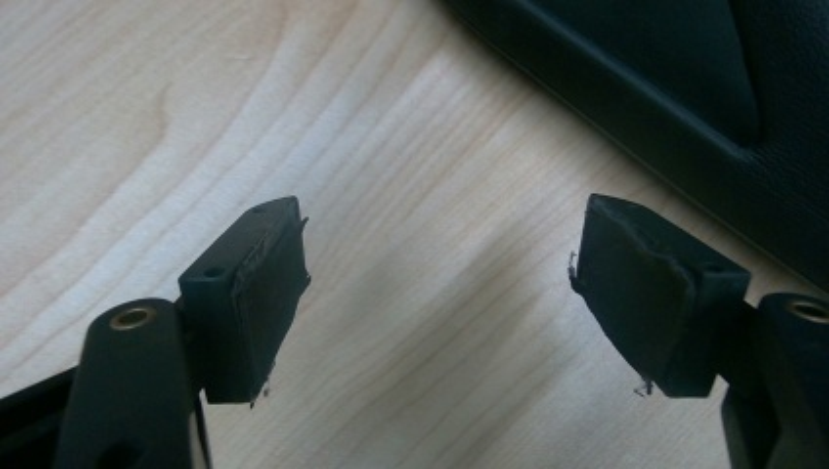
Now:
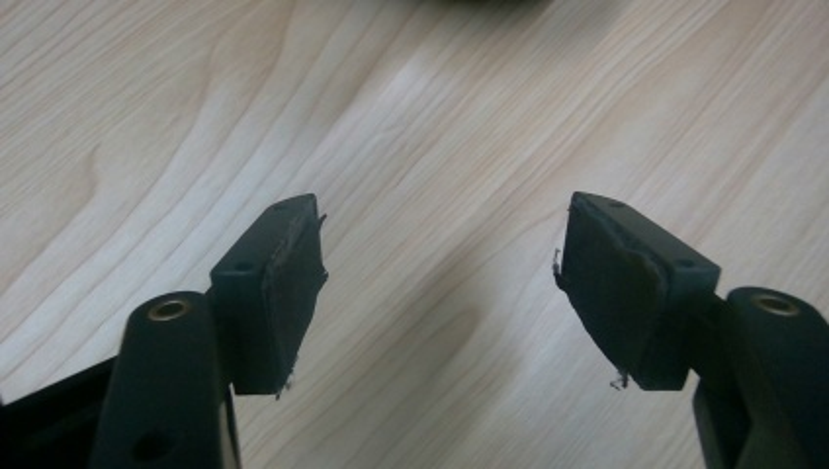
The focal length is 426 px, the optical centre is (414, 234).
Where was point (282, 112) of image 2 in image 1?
[364, 56]
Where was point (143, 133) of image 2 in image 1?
[216, 73]
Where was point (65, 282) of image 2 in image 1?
[134, 226]
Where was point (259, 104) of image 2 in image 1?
[339, 47]
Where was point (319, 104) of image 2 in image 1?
[404, 49]
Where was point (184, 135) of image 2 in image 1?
[259, 77]
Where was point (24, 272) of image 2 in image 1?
[94, 213]
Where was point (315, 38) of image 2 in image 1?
out of view
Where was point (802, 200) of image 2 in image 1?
out of view
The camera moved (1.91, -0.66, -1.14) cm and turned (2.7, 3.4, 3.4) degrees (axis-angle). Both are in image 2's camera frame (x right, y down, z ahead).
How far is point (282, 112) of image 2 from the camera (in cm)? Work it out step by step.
Same point in image 1: (364, 56)
Lens distortion: small
Corrected for the turn = (364, 56) rotated by (-2.7, -3.4, -3.4) degrees = (329, 82)
Shift in x = 329 - 282 = 47 px
Pixels from centre = 329 - 414 = -85 px
Depth = (focal length * move right - pixels from centre * move ahead) / shift = (426 * 1.91 - (-85) * (-1.14)) / 47 = (813.66 - 96.9) / 47 = 716.76 / 47 = 15.3 cm
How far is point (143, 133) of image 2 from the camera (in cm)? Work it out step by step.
Same point in image 1: (216, 73)
Lens distortion: small
Corrected for the turn = (216, 73) rotated by (-2.7, -3.4, -3.4) degrees = (179, 104)
Shift in x = 179 - 143 = 36 px
Pixels from centre = 179 - 414 = -235 px
Depth = (focal length * move right - pixels from centre * move ahead) / shift = (426 * 1.91 - (-235) * (-1.14)) / 36 = (813.66 - 267.9) / 36 = 545.76 / 36 = 15.2 cm
